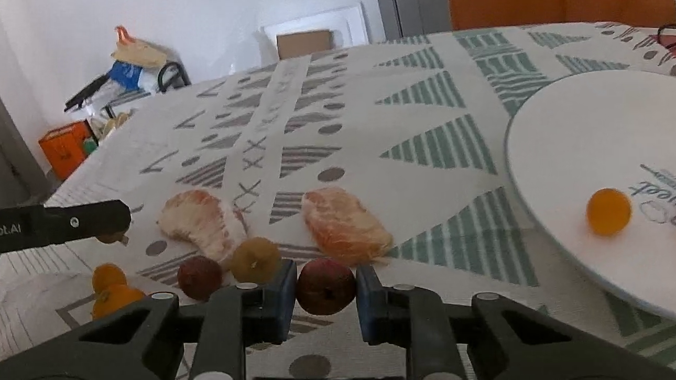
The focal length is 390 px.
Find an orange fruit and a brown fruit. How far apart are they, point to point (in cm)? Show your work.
Orange fruit: at (610, 206), depth ≈ 15.6 cm
Brown fruit: at (324, 282), depth ≈ 12.2 cm
Difference in the image plane ≈ 14.0 cm
Depth difference = 15.6 - 12.2 = 3.4 cm
Straight-line distance = √(difference in the image plane² + depth difference²) = √(14.0² + 3.4²) = 14.4 cm
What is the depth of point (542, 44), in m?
0.360
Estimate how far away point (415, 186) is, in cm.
23.7
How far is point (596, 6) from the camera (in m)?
0.566
